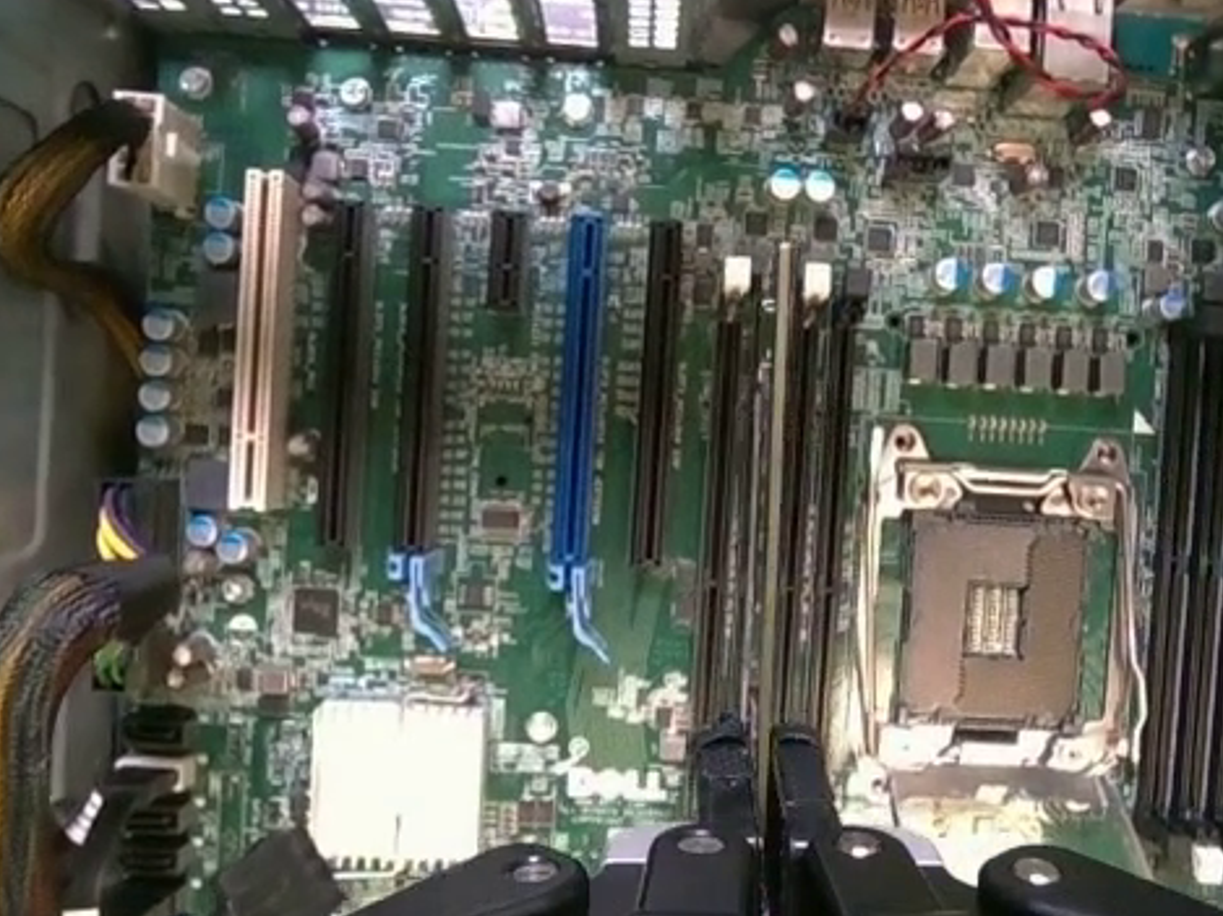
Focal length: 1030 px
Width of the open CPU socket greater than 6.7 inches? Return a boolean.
false
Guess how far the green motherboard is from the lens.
I'd estimate 10.8 inches.
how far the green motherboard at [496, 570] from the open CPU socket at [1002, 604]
Around 5.4 inches, point to point.
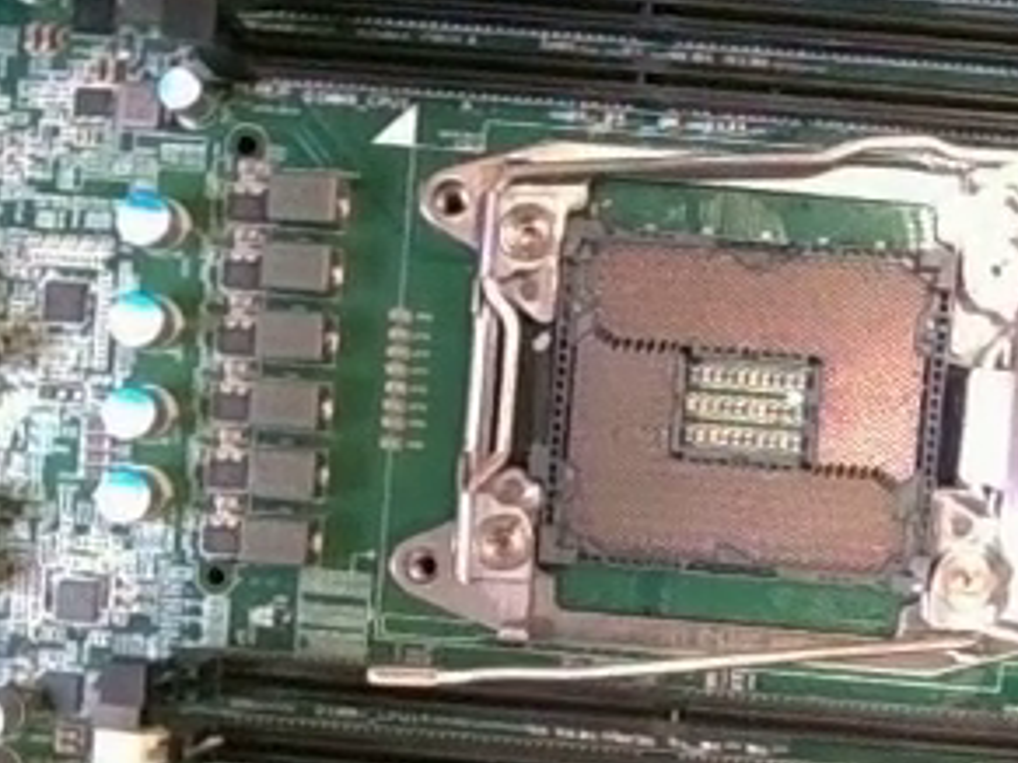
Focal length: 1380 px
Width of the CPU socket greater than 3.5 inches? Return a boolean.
false
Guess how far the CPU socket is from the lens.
I'd estimate 8.2 inches.
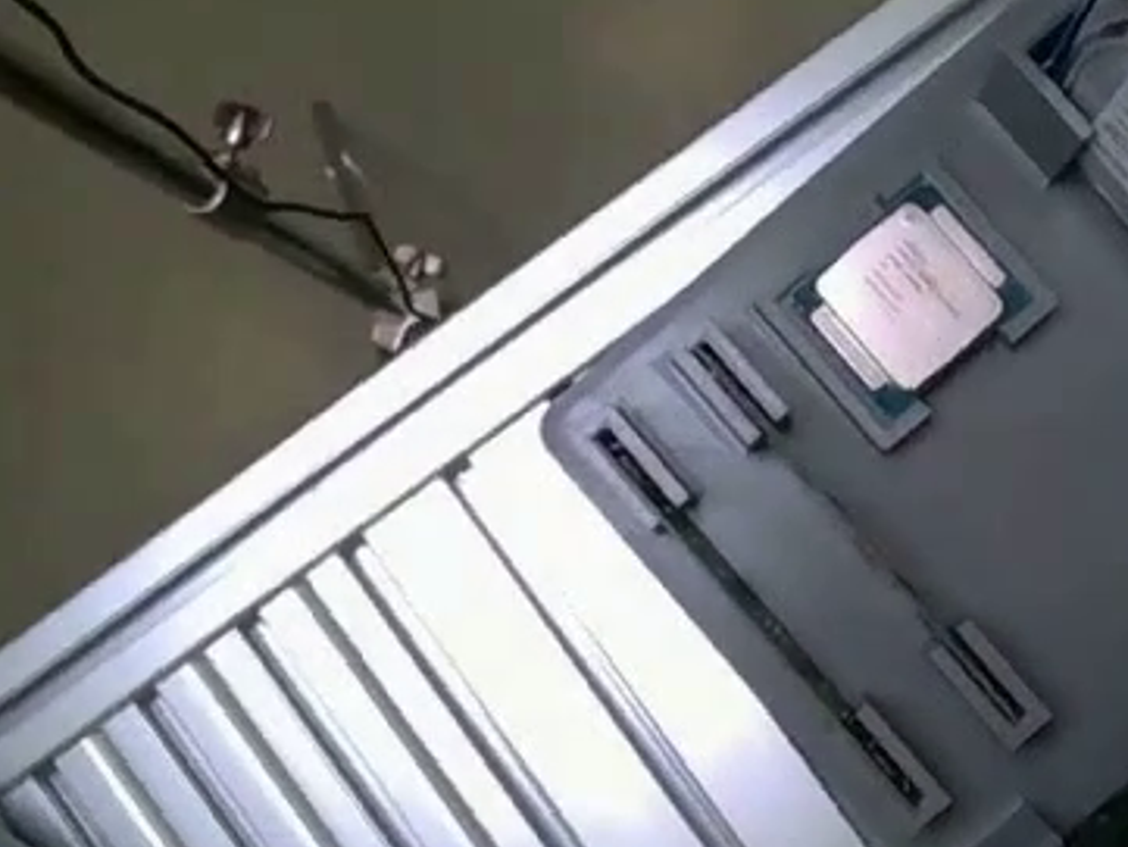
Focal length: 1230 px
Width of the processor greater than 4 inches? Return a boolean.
false
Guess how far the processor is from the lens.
I'd estimate 13.3 inches.
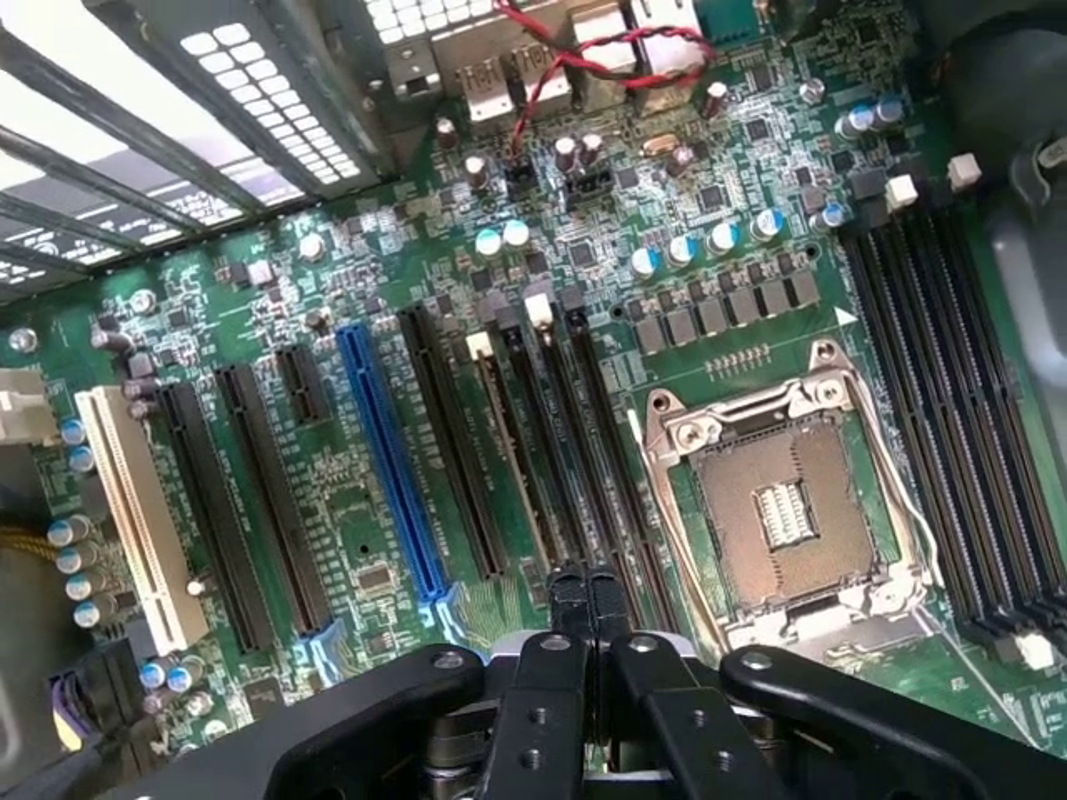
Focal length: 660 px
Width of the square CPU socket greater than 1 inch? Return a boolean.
true
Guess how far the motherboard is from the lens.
I'd estimate 8.5 inches.
